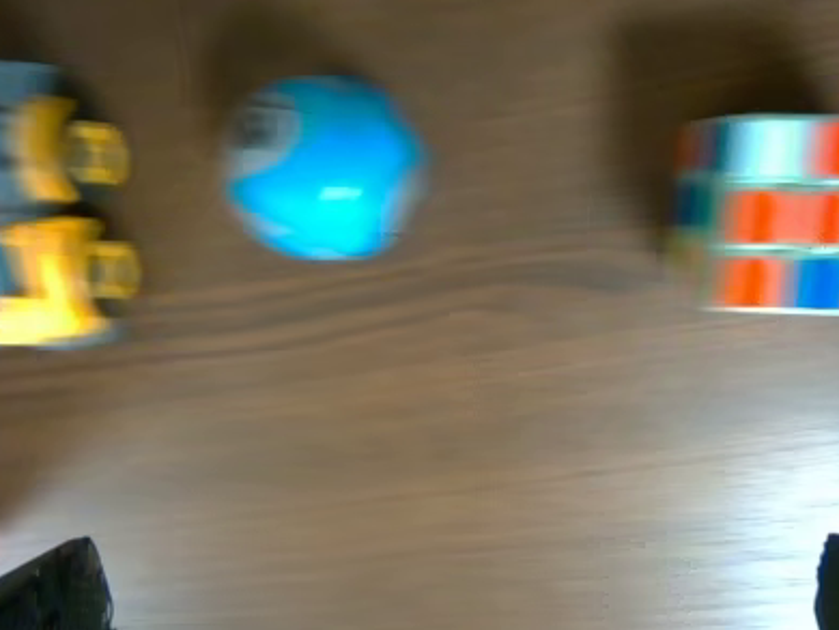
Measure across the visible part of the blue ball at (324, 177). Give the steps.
Real size ≈ 5.5 cm
Edge pixels: (324, 78), (324, 259)
Size in the image = 259 - 78 = 181 px
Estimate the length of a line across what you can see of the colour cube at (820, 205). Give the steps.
Real size ≈ 5.5 cm
Edge pixels: (818, 312), (822, 117)
Size in the image = √((822 - 818)² + (312 - 117)²) = 195 px
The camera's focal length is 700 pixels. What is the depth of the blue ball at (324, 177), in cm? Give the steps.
Depth = focal length × real size / size in the image = 700 × 5.5 / 181 = 21.3 cm
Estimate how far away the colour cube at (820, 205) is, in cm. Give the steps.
Depth = focal length × real size / size in the image = 700 × 5.5 / 195 = 19.7 cm
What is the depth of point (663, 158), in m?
0.249
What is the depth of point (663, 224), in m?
0.255
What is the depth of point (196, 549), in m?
0.306
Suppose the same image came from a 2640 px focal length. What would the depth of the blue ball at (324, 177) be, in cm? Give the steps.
Depth = focal length × real size / size in the image = 2640 × 5.5 / 181 = 80.2 cm
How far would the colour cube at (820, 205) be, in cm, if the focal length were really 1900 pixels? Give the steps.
Depth = focal length × real size / size in the image = 1900 × 5.5 / 195 = 53.6 cm
